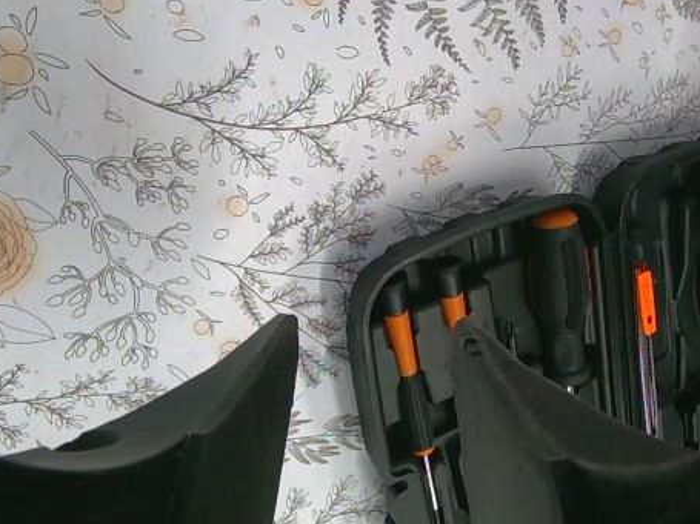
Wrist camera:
Is it false that the thick black-handled driver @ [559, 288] sits right of the photo's centre?
Answer: no
When laying out callouts, which side of the thick black-handled driver, left or right, is farther from the gripper?
Answer: right
